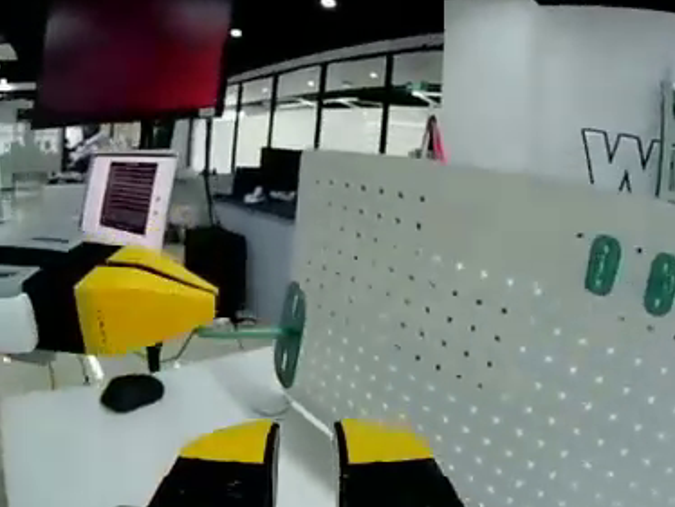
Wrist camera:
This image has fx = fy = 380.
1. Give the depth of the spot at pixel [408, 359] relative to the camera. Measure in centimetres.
38.4 centimetres
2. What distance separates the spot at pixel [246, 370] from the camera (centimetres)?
62.5 centimetres
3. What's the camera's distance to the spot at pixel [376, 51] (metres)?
3.854 metres
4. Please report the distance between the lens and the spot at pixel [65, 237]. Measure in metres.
0.148 metres
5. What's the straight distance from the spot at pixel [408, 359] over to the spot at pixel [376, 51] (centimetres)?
422.3 centimetres
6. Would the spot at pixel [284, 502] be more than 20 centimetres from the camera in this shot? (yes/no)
yes
